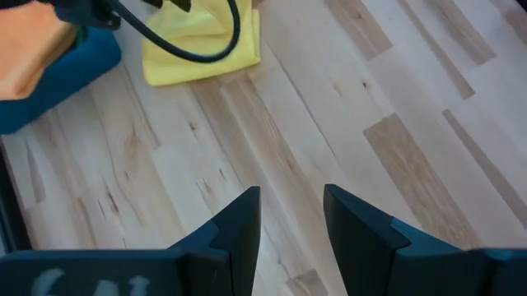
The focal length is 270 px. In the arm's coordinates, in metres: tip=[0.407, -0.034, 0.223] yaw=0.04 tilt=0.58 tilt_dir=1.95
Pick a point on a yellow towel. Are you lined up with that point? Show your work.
Yellow towel: at (196, 30)
Going straight down, the gripper lands at: (313, 200)
Gap right in the picture ~ -0.139 m
Gap up in the picture ~ 0.218 m
Picture right, in the arm's axes = (cos(yaw), sin(yaw)) = (cos(0.04), sin(0.04)) = (0.999, 0.040)
Picture up, in the arm's axes = (-sin(yaw), cos(yaw)) = (-0.040, 0.999)
Move = gap right * picture right + gap up * picture up = -0.139 * (0.999, 0.040) + 0.218 * (-0.040, 0.999) = (-0.148, 0.212) m
Target = tip + move = (0.407, -0.034) + (-0.148, 0.212) = (0.259, 0.178) m
Length of the move = sqrt((-0.148)**2 + 0.212**2) = 0.259 m
Lined up (within 0.02 m)? 0.259 >= 0.02, so no
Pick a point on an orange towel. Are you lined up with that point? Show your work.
Orange towel: at (37, 37)
Going straight down, the gripper lands at: (313, 200)
Gap right in the picture ~ -0.353 m
Gap up in the picture ~ 0.214 m
Picture right, in the arm's axes = (cos(yaw), sin(yaw)) = (cos(0.04), sin(0.04)) = (0.999, 0.040)
Picture up, in the arm's axes = (-sin(yaw), cos(yaw)) = (-0.040, 0.999)
Move = gap right * picture right + gap up * picture up = -0.353 * (0.999, 0.040) + 0.214 * (-0.040, 0.999) = (-0.361, 0.200) m
Target = tip + move = (0.407, -0.034) + (-0.361, 0.200) = (0.046, 0.166) m
Length of the move = sqrt((-0.361)**2 + 0.200**2) = 0.413 m
Lined up (within 0.02 m)? 0.413 >= 0.02, so no
